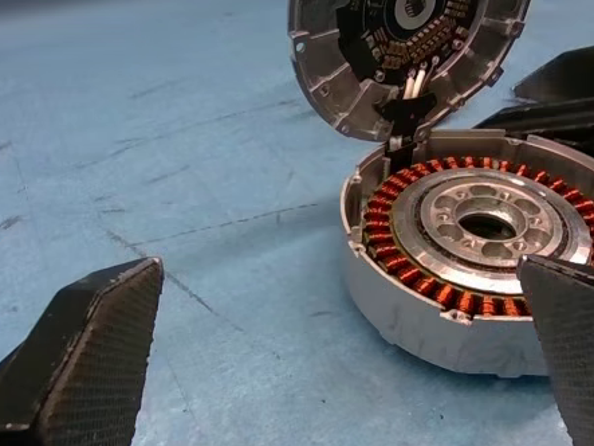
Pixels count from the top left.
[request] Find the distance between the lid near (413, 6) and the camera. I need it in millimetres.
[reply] 172
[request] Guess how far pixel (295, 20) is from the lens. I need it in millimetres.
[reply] 152
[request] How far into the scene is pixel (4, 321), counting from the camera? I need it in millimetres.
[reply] 174
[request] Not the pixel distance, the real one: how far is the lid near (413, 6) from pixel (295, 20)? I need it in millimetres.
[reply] 45
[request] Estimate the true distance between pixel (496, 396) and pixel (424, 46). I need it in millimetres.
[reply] 116
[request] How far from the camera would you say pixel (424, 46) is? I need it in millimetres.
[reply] 181
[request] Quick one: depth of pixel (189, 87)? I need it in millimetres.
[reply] 304
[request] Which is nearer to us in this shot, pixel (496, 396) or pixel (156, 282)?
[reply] pixel (156, 282)
